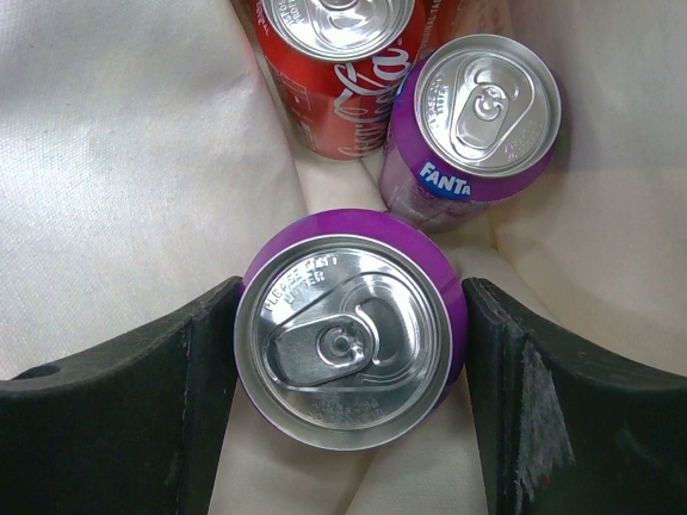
Q: i wonder if the purple aluminium can near 351,333 is wider than 10 centimetres
A: no
Q: Distance from camera: which is greater, the red Coca-Cola can near 340,8 or the purple aluminium can near 351,333? Reply in plain English.
A: The red Coca-Cola can is the more distant one.
